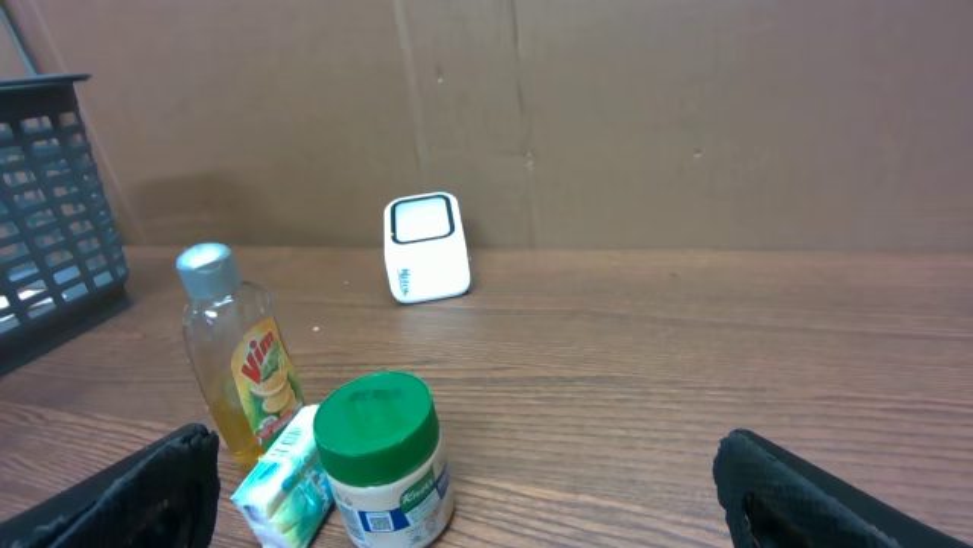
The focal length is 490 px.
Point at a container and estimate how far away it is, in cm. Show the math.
Position in the image: (376, 420)
Endpoints: (329, 478), (443, 448)
Apparent span = √((443 − 329)² + (478 − 448)²) = 118 px
Real span ≈ 6.1 cm
Depth = focal length × real span / apparent span = 490 × 6.1 / 118 = 25.3 cm
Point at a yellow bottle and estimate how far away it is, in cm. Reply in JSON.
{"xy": [234, 343], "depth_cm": 29.5}
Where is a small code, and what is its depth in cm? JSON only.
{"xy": [380, 522], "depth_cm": 25.8}
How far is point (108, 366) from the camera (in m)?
0.510
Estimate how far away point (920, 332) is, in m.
0.398
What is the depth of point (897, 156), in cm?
48.5
